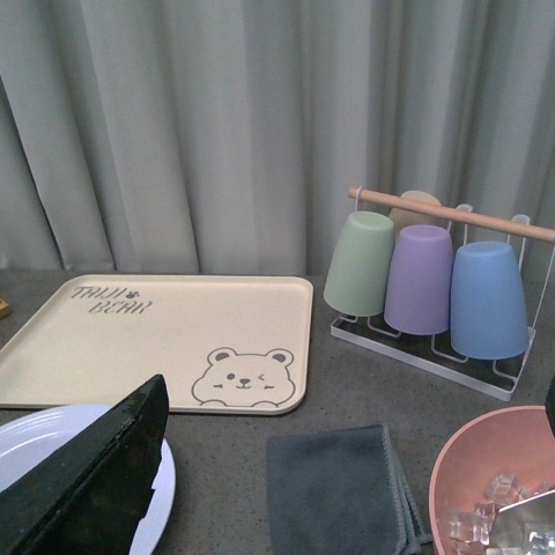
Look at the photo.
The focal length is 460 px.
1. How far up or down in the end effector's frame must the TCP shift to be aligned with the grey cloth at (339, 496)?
28.4 cm down
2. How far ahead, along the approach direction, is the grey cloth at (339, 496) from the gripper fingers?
17.2 cm
